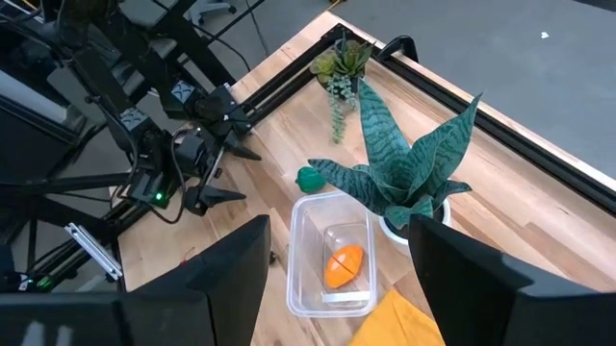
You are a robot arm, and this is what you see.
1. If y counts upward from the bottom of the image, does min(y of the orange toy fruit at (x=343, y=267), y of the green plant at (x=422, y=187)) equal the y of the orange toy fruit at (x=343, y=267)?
yes
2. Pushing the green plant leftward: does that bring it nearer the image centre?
yes
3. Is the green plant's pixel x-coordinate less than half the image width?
no
